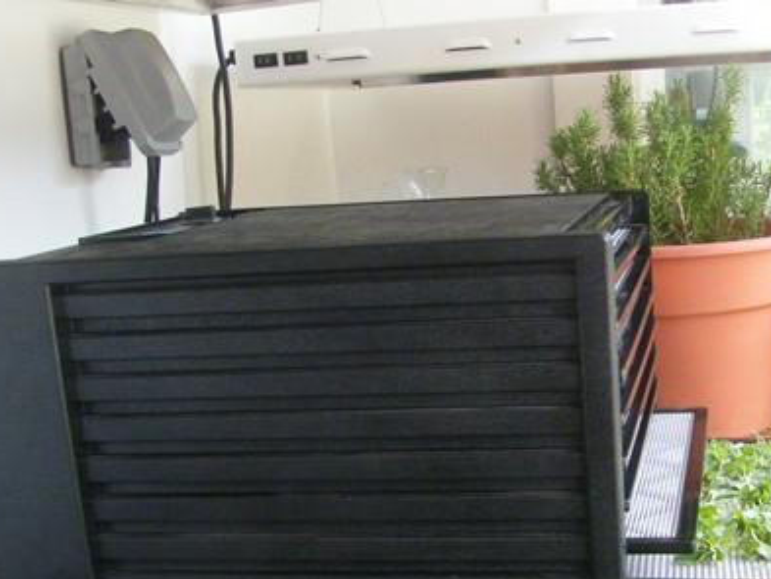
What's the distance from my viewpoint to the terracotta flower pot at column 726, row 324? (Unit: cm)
Roughly 190.4 centimetres.
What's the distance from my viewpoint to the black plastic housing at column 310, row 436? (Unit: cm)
Roughly 149.4 centimetres.
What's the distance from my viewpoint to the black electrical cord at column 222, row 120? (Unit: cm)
Roughly 218.0 centimetres.
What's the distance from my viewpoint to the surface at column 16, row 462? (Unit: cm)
Roughly 154.3 centimetres.
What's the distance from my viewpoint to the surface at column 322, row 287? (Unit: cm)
Roughly 146.8 centimetres.
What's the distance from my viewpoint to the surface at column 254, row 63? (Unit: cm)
Roughly 198.3 centimetres.
